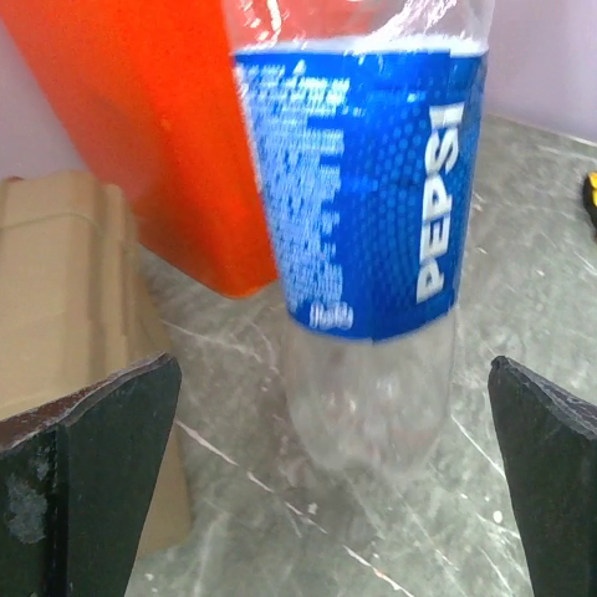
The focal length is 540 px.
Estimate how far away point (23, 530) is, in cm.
8.0
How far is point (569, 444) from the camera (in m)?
0.093
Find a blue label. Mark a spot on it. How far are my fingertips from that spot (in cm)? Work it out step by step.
Where the fingertips would meet: at (332, 365), depth ≈ 14.9 cm
Blue label: at (361, 118), depth ≈ 11.9 cm
Forward = object depth - fingertip depth = 11.9 - 14.9 = -3.0 cm
Right of the fingertips ≈ 0.8 cm
Down from the fingertips ≈ -5.8 cm
Straight-line distance = √(forward² + right² + down²) = √((-3.0)² + 0.8² + (-5.8)²) = 6.6 cm
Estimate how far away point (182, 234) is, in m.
0.536
